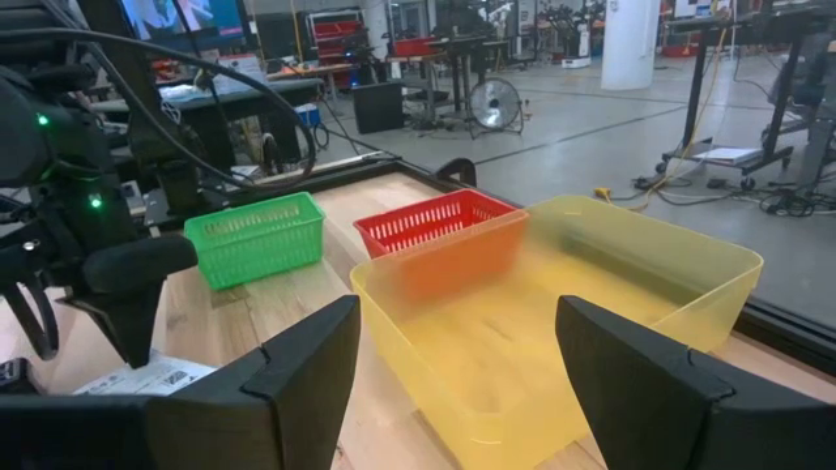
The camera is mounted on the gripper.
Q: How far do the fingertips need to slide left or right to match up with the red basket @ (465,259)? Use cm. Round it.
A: 3 centimeters right
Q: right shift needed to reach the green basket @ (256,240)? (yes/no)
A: No
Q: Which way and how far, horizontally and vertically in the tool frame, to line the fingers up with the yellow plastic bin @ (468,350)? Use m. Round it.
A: 0.03 meters right; 0.15 meters down
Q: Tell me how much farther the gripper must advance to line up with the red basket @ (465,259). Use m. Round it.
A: 0.27 meters
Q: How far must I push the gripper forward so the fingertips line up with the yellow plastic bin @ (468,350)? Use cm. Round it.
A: 19 centimeters
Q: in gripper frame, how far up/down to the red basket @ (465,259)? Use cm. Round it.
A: 10 centimeters down
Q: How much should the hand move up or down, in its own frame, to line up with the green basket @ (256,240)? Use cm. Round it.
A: 11 centimeters down
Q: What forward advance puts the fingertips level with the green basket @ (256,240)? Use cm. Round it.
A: 34 centimeters
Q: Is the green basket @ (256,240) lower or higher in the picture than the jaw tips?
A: Higher
